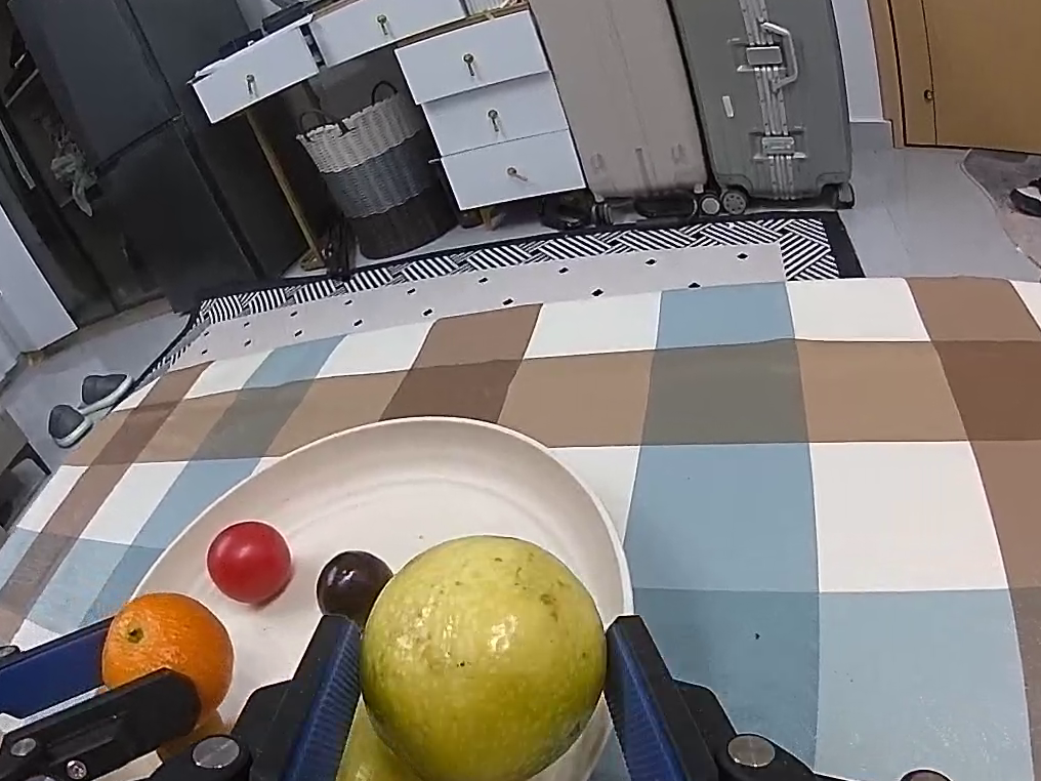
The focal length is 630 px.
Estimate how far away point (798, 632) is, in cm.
16.2
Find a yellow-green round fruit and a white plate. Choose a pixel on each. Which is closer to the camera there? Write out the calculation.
Yellow-green round fruit: at (482, 651), depth ≈ 10.0 cm
White plate: at (408, 485), depth ≈ 25.0 cm
Depths: 10.0 < 25.0
Answer: yellow-green round fruit
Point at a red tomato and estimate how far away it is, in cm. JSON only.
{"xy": [248, 559], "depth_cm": 22.1}
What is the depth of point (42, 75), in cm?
148.1
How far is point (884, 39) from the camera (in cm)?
123.3
